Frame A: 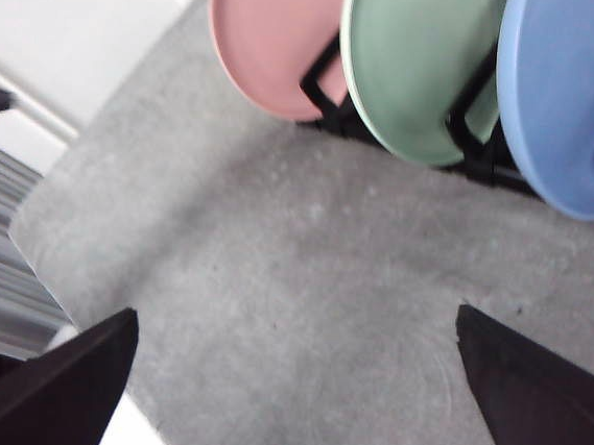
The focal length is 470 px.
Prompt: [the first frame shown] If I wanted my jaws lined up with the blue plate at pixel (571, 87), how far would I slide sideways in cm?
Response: 17.5 cm to the right, more or less.

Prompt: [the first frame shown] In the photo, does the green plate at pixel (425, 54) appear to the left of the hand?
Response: Nope.

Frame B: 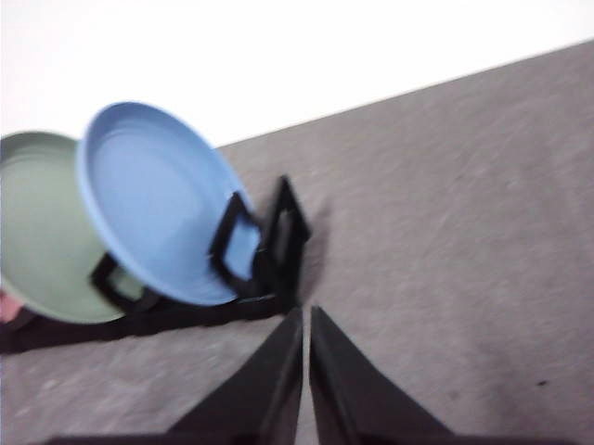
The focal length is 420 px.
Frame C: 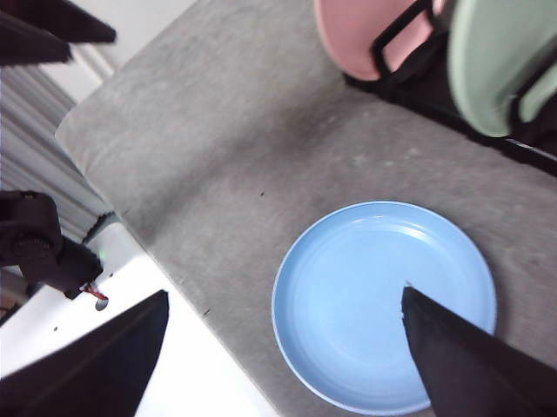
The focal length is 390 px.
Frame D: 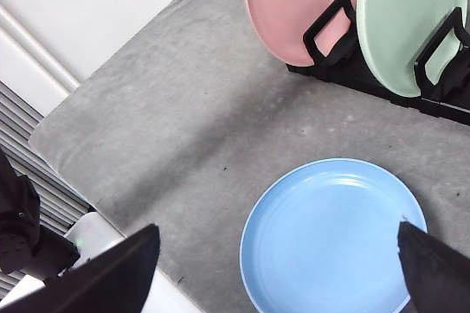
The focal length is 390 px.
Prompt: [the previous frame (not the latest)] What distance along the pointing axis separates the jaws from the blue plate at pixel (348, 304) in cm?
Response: About 21.8 cm.

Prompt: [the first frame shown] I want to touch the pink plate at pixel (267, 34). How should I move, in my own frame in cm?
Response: Travel 3.0 cm to the left, 6.5 cm up and 40.6 cm forward.

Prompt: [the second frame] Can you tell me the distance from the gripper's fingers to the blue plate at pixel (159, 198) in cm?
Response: Around 29.8 cm, I'd say.

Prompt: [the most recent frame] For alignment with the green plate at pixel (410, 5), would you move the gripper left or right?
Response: The answer is right.

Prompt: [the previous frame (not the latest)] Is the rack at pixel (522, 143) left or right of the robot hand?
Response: That's right.

